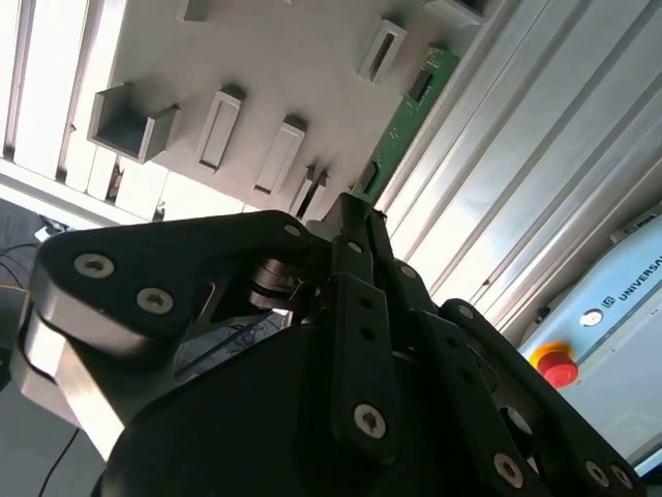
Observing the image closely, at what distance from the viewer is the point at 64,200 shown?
33.3 cm

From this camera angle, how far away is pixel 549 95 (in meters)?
0.282

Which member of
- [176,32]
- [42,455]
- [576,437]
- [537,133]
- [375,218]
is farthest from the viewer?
[42,455]

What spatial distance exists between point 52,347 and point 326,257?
0.247ft

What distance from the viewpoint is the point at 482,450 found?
6.8 centimetres

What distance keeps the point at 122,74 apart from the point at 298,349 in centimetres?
27.3

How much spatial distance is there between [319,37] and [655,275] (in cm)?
30.1

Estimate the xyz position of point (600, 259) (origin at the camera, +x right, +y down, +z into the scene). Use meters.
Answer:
(0.209, 0.011, 0.312)

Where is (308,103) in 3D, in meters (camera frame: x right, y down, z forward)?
(-0.014, -0.098, 0.282)

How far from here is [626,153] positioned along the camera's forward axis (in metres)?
0.300

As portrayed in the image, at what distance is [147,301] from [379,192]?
112mm

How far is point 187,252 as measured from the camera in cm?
8.9

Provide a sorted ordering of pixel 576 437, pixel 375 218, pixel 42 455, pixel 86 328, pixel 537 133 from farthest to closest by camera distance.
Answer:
pixel 42 455, pixel 537 133, pixel 375 218, pixel 576 437, pixel 86 328

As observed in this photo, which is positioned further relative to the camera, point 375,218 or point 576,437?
point 375,218

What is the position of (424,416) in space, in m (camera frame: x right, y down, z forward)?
(0.019, 0.034, 0.081)

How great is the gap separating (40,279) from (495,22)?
290 millimetres

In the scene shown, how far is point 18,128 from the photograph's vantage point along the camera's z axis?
30.4cm

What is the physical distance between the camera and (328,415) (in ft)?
0.212

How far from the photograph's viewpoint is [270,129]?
0.291m

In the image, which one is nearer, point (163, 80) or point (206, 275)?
point (206, 275)

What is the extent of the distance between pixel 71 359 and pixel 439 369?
0.070 meters

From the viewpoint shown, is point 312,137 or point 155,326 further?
point 312,137

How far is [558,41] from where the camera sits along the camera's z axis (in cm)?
26.6
